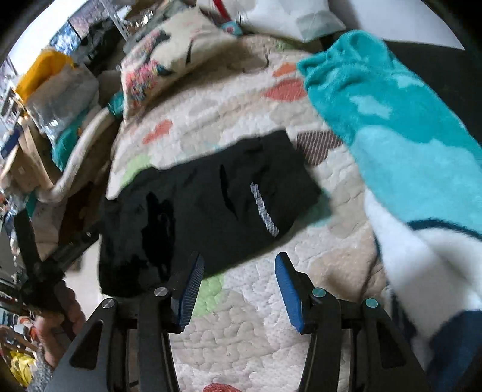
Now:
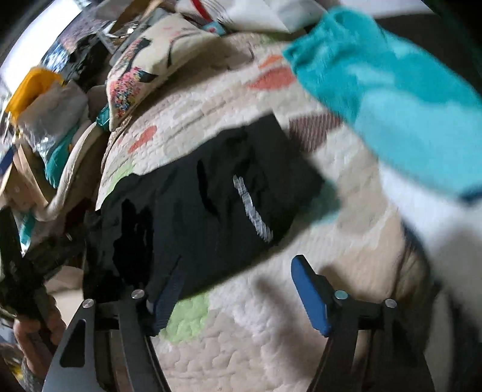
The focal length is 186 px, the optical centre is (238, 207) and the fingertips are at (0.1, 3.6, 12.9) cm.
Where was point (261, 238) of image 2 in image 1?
[270, 233]
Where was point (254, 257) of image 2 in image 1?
[262, 248]
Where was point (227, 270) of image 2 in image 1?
[240, 258]
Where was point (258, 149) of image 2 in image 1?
[272, 161]
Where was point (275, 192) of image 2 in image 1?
[283, 198]
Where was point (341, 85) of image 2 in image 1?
[344, 111]
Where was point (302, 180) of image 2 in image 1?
[304, 190]
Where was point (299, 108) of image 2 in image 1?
[307, 122]
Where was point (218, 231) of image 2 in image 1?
[235, 225]
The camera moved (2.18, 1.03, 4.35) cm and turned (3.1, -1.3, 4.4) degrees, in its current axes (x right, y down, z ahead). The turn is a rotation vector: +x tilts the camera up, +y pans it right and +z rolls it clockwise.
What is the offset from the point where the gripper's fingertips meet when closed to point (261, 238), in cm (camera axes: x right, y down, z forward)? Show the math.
Match in image 1: (270, 233)
Lens distortion: small
With the camera's turn undone = (270, 233) rotated by (-3.1, 1.3, -4.4) degrees = (277, 241)
Disparity in x = 277 - 261 = 16 px
Pixels from centre = 277 - 238 = 39 px
Depth = (focal length * move right - pixels from centre * move ahead) / disparity = (186 * 2.18 - 39 * 4.35) / 16 = (405.48 - 169.65) / 16 = 235.83 / 16 = 14.7 cm
Right of the camera = (x - centre x) * depth / focal length = (261 - 238) * 14.7 / 186 = 1.8 cm
Down from the camera = (y - centre y) * depth / focal length = (238 - 207) * 14.7 / 186 = 2.4 cm
From the fingertips = (right, down, depth) - fingertips = (1.8, 2.4, 14.7) - (0.1, 3.6, 12.9) = (1.7, -1.2, 1.8) cm
Between the fingers? no
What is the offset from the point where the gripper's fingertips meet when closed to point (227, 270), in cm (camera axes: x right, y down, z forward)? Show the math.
Match in image 1: (240, 258)
Lens distortion: small
With the camera's turn undone = (240, 258) rotated by (-3.1, 1.3, -4.4) degrees = (249, 269)
Disparity in x = 249 - 227 = 22 px
Pixels from centre = 249 - 238 = 11 px
Depth = (focal length * move right - pixels from centre * move ahead) / disparity = (186 * 2.18 - 11 * 4.35) / 22 = (405.48 - 47.85) / 22 = 357.63 / 22 = 16.3 cm
Right of the camera ≈ -1.0 cm
Down from the camera ≈ 5.8 cm
From the fingertips = (right, down, depth) - fingertips = (-1.0, 5.8, 16.3) - (0.1, 3.6, 12.9) = (-1.1, 2.2, 3.4) cm
Between the fingers? no
